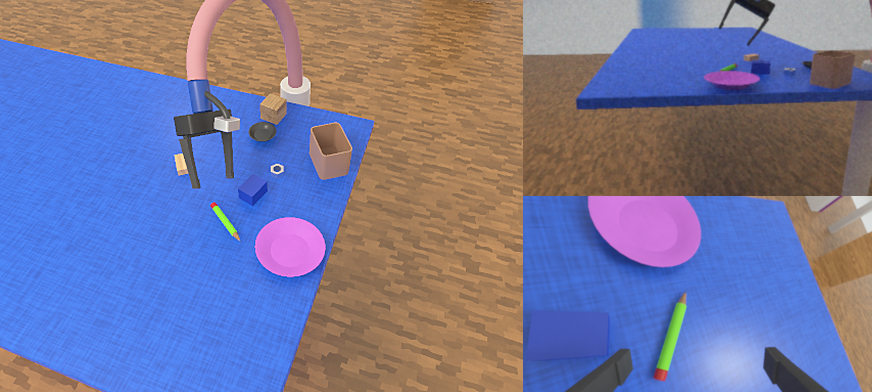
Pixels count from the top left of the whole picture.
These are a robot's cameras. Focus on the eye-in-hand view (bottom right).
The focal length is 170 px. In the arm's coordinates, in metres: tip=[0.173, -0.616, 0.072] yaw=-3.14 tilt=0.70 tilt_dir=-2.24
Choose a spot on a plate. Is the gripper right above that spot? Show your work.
Plate: pixel (644, 217)
Where the gripper would land if lowered vertically: (664, 358)
Offset right in the picture ≈ -0.038 m
Offset up in the picture ≈ 0.206 m
Picture right, in the arm's axes = (cos(yaw), sin(yaw)) = (cos(-3.14), sin(-3.14)) = (-1.000, -0.002)
Picture up, in the arm's axes = (-sin(yaw), cos(yaw)) = (0.002, -1.000)
Move = offset right · picture right + offset up · picture up = -0.038 · (-1.000, -0.002) + 0.206 · (0.002, -1.000) = (0.038, -0.206) m
Goal = tip + move = (0.173, -0.616) + (0.038, -0.206) = (0.211, -0.822) m
Distance to move = √(0.038² + (-0.206)²) = 0.209 m
Lined up (within 0.02 m)? 0.209 ≥ 0.02, so no
